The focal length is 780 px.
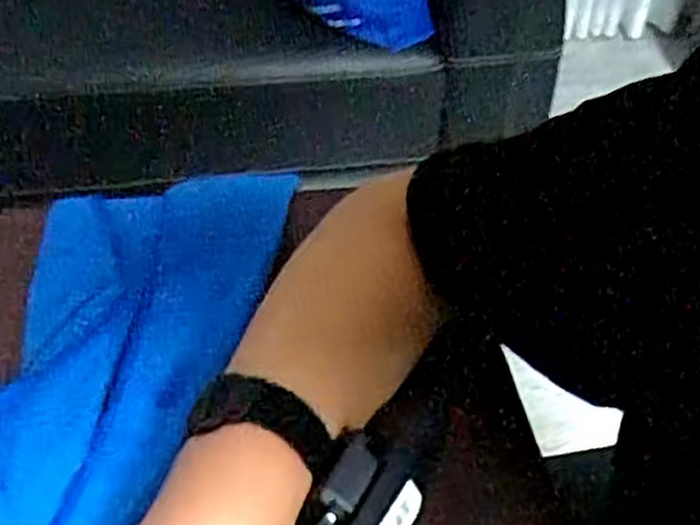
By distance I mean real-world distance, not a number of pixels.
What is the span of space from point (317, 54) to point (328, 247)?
1.01 meters

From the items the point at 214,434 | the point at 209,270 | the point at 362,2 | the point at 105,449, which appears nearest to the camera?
the point at 214,434

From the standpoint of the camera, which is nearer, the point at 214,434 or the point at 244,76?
the point at 214,434

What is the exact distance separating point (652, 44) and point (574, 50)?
23.8 cm

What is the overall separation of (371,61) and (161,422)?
3.549 feet

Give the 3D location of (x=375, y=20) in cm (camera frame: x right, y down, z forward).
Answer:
(4.6, -43.0, 135.6)

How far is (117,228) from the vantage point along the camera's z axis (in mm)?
460

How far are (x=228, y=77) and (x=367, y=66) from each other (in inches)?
9.64

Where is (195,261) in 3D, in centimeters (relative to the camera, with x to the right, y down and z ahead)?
(-9.2, -0.2, 47.1)

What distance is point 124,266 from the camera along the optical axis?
0.45 m

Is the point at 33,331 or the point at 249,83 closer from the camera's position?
the point at 33,331

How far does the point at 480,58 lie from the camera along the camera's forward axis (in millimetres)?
1492

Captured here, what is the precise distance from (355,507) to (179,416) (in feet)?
0.41

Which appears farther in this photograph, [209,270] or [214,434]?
[209,270]

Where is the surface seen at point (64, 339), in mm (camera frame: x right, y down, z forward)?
(-142, 37, 400)

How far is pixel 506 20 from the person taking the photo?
1472 mm

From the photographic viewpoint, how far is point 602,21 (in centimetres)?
217.0

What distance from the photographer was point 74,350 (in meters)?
0.40

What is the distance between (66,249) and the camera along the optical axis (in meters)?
0.45

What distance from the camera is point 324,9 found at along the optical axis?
4.317 ft

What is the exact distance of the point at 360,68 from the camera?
1352mm

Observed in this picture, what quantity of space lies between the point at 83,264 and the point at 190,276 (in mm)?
59

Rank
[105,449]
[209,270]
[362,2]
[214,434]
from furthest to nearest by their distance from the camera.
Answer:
[362,2] > [209,270] > [105,449] > [214,434]
